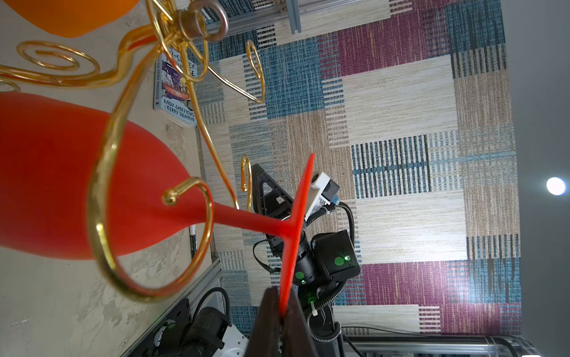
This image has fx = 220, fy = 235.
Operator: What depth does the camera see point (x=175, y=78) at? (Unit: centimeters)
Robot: 59.4 centimeters
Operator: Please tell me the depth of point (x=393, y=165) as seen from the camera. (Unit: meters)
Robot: 0.670 meters
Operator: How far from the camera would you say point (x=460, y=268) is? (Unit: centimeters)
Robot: 66.4 centimeters
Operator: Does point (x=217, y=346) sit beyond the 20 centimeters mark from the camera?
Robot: yes
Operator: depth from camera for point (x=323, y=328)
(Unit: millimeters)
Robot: 372 millimeters
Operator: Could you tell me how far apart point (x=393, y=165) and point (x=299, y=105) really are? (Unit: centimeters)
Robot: 34.3 centimeters
